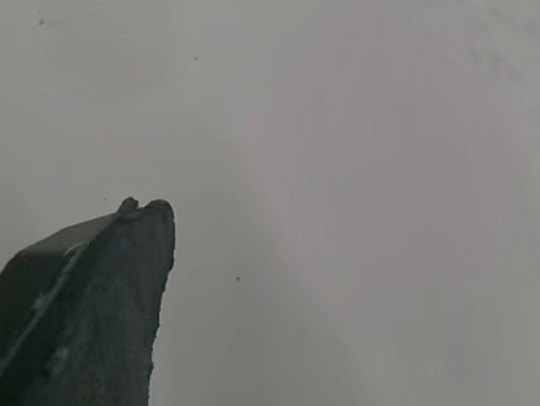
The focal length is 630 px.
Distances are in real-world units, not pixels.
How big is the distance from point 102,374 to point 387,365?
0.264 feet

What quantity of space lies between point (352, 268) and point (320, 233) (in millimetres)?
11

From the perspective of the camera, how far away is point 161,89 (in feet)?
0.487

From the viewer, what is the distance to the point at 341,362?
0.449 feet

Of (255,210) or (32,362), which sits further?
(255,210)

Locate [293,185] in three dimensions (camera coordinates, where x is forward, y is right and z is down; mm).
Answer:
(151, 6, -4)

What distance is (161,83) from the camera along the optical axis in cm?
14.9

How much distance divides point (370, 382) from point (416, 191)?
0.169 feet

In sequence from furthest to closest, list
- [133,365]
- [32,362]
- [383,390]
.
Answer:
[383,390], [133,365], [32,362]

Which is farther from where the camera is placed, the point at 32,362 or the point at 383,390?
the point at 383,390

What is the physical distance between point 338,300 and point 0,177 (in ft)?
0.244

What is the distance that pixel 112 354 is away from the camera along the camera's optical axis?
0.078m

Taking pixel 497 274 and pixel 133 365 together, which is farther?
pixel 497 274

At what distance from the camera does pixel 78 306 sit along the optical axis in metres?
0.070

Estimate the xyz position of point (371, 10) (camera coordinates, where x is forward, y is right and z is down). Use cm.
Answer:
(18.3, 3.1, -5.8)

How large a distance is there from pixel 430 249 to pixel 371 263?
0.057ft

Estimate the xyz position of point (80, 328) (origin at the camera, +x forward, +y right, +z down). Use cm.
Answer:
(7.0, -1.9, 1.3)

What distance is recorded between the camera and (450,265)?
15.5 cm

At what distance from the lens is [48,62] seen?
14.3 centimetres

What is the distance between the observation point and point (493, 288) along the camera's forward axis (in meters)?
0.153

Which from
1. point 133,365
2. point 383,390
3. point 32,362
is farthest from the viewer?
point 383,390

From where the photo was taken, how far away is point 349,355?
0.453 feet
